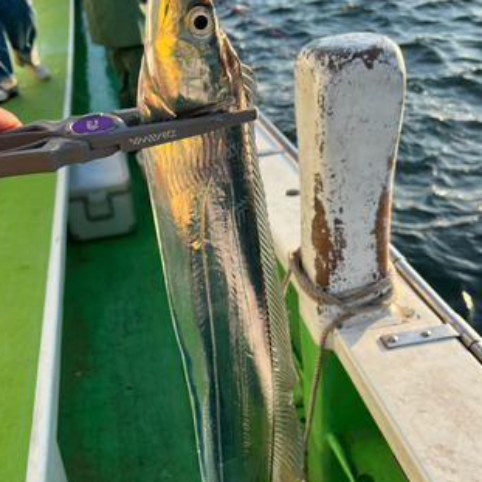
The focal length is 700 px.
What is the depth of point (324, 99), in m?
1.07
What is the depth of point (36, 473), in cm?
103.9
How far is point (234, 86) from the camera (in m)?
0.82
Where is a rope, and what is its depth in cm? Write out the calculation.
Pixel: (347, 310)
Edge pixels: (304, 453), (344, 292)
Span in the image = sqrt((344 - 304)**2 + (453 - 292)**2) = 166 px
Actual span ~ 28.6 cm
Depth = focal length * actual span / span in the image = 700 * 28.6 / 166 = 120.6 cm
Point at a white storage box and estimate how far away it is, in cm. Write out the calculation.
Pixel: (101, 199)
Edge pixels: (93, 239), (107, 157)
Span in the image = sqrt((107 - 93)**2 + (239 - 157)**2) = 83 px
Actual span ~ 24.6 cm
Depth = focal length * actual span / span in the image = 700 * 24.6 / 83 = 207.5 cm
